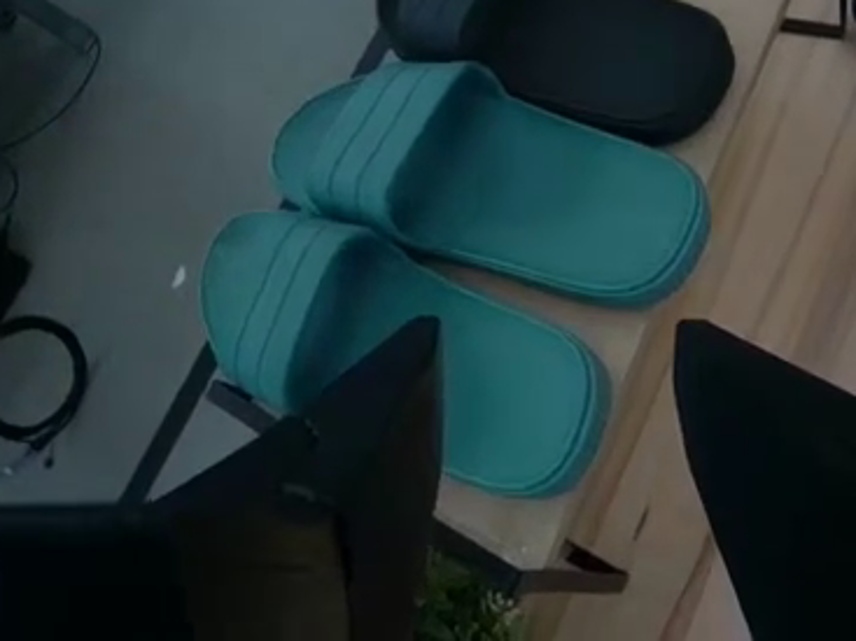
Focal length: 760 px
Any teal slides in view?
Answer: Yes.
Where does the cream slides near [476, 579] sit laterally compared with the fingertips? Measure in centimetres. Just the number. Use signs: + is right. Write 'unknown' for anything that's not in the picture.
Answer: unknown
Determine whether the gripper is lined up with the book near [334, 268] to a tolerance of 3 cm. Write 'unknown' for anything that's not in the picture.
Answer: unknown
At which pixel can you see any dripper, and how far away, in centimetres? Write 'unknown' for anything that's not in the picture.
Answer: unknown
